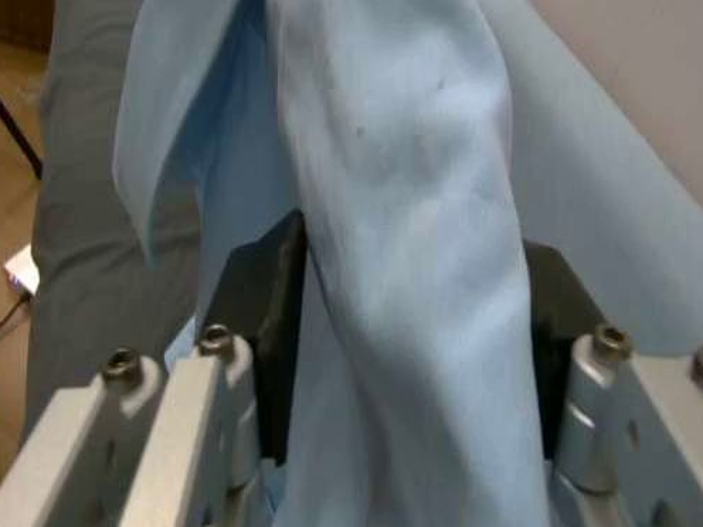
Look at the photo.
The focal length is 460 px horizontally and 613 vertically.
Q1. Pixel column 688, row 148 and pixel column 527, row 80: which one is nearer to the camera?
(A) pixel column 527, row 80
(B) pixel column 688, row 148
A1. B

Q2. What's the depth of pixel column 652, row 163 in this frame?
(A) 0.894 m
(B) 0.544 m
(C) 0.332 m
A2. B

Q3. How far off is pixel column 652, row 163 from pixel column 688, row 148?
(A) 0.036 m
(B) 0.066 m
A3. A

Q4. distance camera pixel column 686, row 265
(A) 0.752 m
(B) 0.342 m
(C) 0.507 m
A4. C

